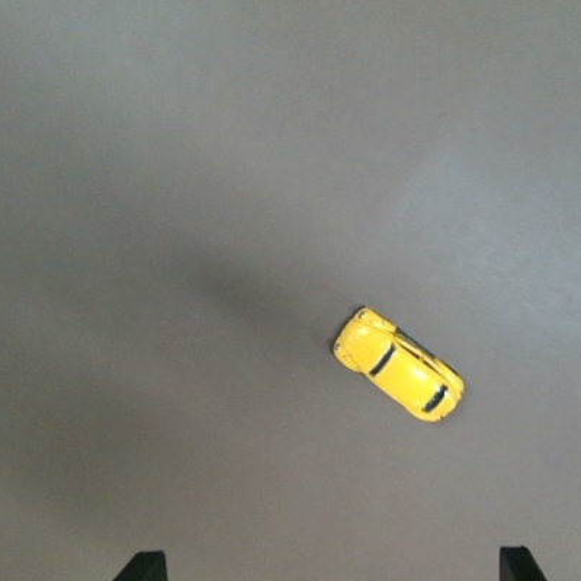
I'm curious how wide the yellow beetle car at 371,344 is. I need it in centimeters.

4 cm

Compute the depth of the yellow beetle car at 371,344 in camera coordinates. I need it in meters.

0.40 m

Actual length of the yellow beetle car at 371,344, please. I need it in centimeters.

10 cm

